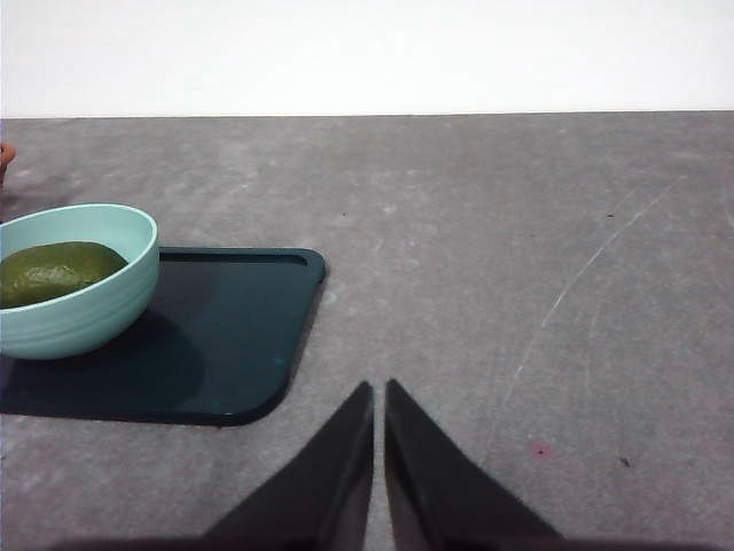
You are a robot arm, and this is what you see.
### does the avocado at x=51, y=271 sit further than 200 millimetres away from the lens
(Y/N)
Y

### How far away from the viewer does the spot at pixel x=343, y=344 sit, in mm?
312

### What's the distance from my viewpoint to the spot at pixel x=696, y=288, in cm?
34.5

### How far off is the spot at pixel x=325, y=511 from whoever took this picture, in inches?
2.8

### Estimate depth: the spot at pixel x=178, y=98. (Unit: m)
0.700

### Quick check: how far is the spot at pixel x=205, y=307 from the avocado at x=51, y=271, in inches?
3.5

